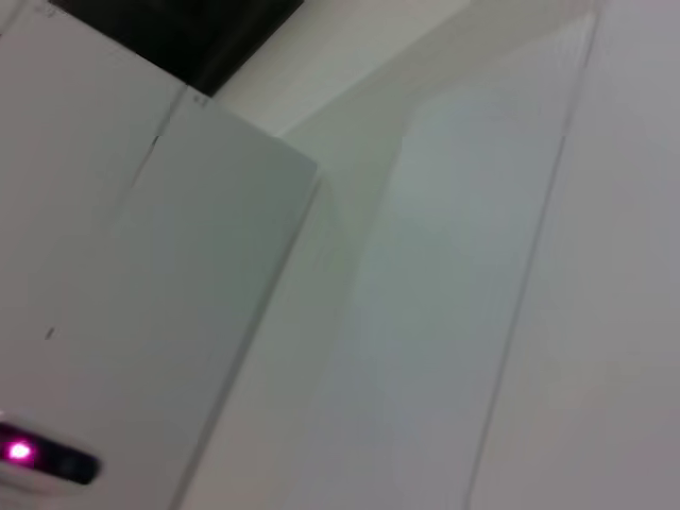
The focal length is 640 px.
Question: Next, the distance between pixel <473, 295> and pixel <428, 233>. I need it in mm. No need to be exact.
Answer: around 154 millimeters

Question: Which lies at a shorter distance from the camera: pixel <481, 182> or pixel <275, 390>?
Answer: pixel <481, 182>

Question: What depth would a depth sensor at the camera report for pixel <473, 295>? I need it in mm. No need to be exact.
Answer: around 750 millimeters

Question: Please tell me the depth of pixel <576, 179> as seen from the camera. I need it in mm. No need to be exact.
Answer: around 701 millimeters

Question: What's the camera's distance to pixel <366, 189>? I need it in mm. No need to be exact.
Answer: around 1082 millimeters

